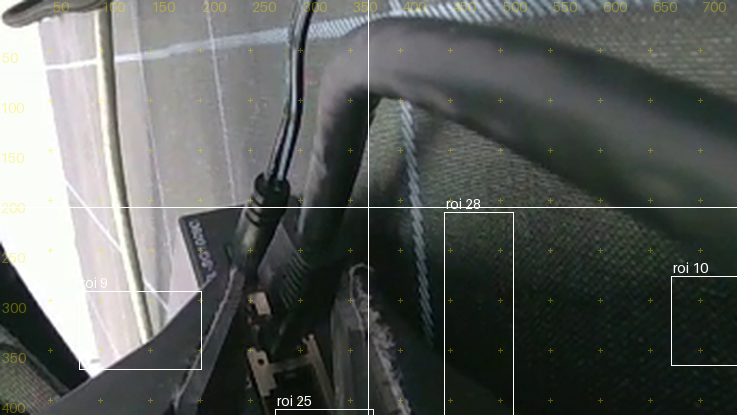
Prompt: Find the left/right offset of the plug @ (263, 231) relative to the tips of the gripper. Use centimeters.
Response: 0.4 to the left

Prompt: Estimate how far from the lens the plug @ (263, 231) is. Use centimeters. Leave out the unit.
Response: 14.2

